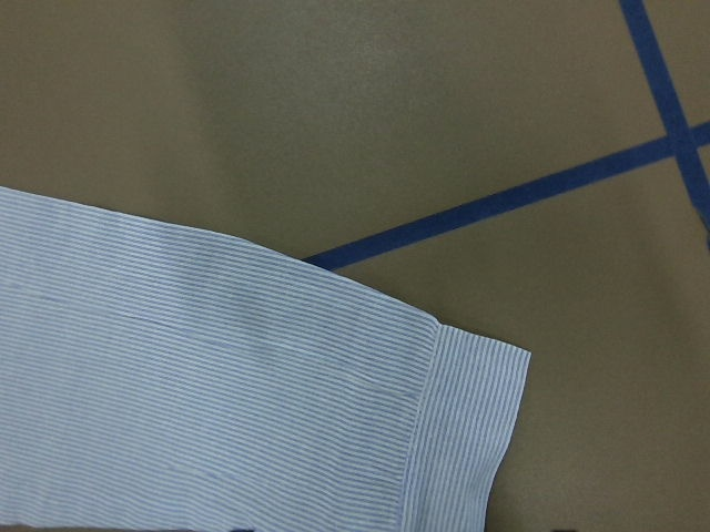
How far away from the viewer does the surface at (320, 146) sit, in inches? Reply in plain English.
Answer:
About 9.9 inches.
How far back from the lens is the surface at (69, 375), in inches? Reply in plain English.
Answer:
It's about 10.4 inches away.
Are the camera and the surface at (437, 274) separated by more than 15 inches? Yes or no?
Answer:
No
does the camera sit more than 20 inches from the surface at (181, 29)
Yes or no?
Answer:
No
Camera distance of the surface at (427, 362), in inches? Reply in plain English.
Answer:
Roughly 9.5 inches.
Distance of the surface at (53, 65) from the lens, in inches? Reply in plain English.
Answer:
Looks like 10.6 inches.
